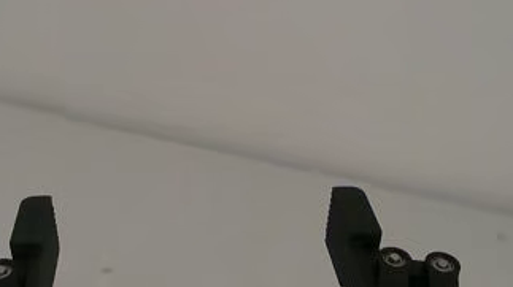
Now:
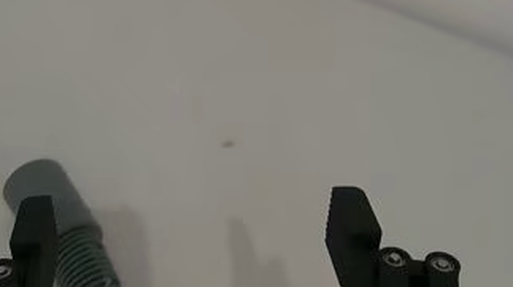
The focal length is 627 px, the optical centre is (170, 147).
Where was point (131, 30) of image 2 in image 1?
[14, 188]
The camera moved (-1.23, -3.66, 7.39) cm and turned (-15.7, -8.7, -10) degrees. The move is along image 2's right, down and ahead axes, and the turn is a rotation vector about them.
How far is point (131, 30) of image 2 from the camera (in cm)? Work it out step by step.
Same point in image 1: (14, 188)
Lens distortion: small
Without the rotation = (14, 188) rotated by (15.7, 8.7, 10) degrees = (120, -4)
Parallax in y = -4 − 30 = -34 px
Pixels from centre = -4 − 147 = -151 px
Depth = (focal length × move down − pixels from centre × move ahead) ÷ parallax = (627 × (-3.66) − (-151) × 7.39) ÷ (-34) = (-2294.82 − (-1115.89)) ÷ (-34) = -1178.93 ÷ (-34) = 34.7 cm
